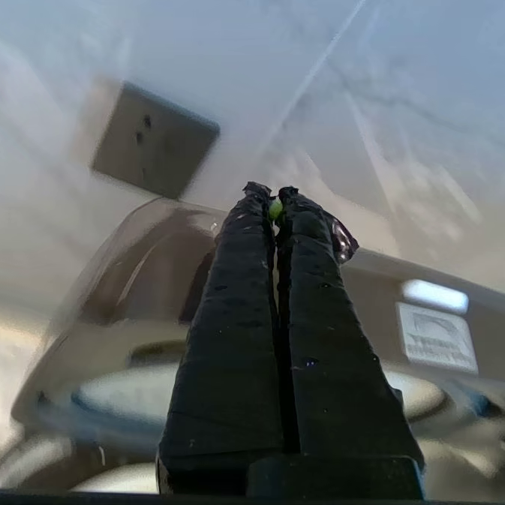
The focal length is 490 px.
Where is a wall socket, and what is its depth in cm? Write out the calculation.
Position in the image: (153, 139)
Edges: (107, 124), (201, 163)
Apparent span = sqrt((201 - 107)**2 + (163 - 124)**2) = 102 px
Physical span ~ 8.9 cm
Distance from the camera = focal length * physical span / apparent span = 490 * 8.9 / 102 = 42.8 cm
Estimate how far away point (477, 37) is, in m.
0.383
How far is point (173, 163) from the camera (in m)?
0.451
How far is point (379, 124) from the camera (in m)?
0.431
